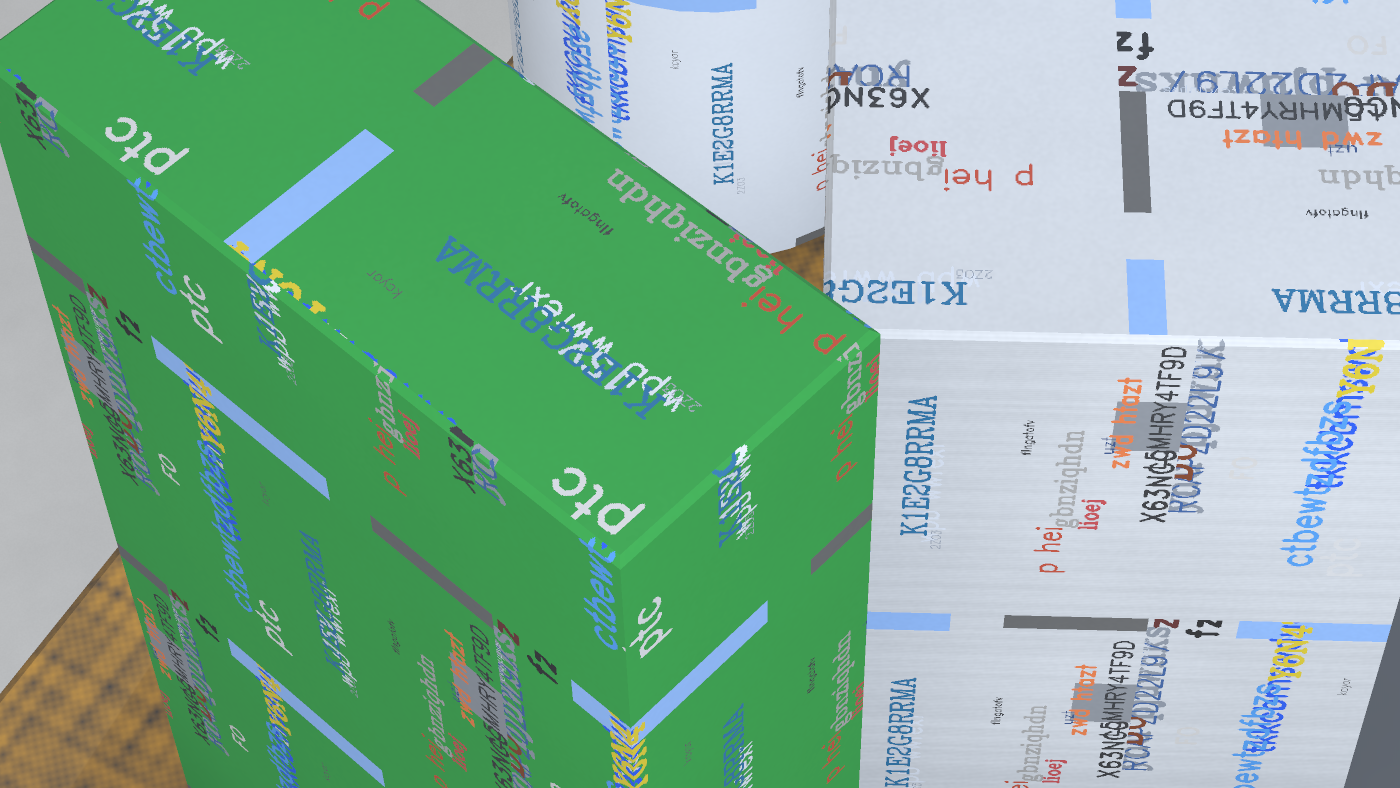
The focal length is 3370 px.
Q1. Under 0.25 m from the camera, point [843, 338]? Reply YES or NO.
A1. NO

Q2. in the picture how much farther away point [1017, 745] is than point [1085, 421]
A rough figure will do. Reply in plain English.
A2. Approximately 0.06 m.

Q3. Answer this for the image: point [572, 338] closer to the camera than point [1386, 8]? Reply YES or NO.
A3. YES

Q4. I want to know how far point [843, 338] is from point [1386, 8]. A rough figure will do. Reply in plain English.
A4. ~0.11 m

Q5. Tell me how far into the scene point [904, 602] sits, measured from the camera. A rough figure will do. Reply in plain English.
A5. 0.43 m from the camera.

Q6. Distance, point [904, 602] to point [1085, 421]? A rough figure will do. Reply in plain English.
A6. Approximately 0.05 m.

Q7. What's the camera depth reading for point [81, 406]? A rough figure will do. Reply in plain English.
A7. It's 0.41 m away.

